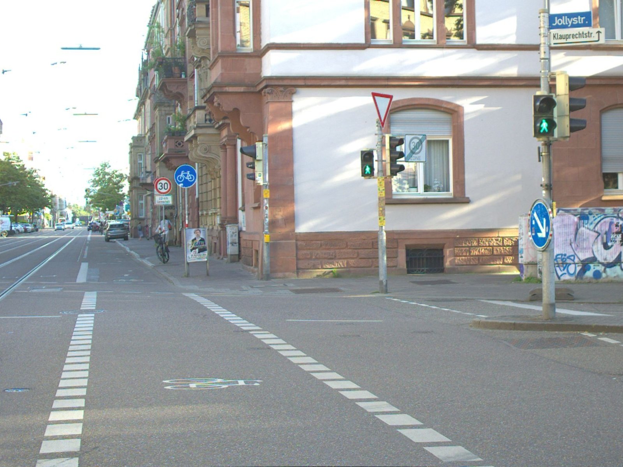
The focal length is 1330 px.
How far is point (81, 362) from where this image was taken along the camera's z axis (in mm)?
13933

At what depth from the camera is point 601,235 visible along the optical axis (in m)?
29.0

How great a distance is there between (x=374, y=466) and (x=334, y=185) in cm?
2468

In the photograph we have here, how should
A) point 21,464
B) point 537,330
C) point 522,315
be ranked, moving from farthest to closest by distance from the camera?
1. point 522,315
2. point 537,330
3. point 21,464

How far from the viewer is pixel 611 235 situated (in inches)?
1143

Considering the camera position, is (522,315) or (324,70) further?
(324,70)

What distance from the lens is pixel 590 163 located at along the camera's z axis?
3343cm

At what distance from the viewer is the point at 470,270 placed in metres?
33.0

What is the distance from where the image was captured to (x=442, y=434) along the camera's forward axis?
914 centimetres

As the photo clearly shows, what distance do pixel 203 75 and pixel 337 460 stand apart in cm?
5555

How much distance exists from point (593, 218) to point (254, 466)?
868 inches

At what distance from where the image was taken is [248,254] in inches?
1712

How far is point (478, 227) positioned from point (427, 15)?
17.7 feet

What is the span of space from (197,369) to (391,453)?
4870 mm

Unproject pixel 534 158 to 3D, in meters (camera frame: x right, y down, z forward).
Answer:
(5.58, -1.85, 33.36)

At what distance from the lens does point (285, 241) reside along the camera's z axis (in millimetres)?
32264

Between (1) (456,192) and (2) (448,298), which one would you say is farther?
(1) (456,192)

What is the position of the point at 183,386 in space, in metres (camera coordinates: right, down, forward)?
(-1.14, 1.35, 11.84)

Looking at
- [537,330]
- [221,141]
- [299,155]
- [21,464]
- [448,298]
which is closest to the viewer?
[21,464]

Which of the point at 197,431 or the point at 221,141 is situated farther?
the point at 221,141

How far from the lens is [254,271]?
36.2 metres

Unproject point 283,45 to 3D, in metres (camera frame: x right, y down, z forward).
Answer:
(-0.68, -4.54, 32.33)

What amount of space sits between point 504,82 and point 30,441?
25.5 metres
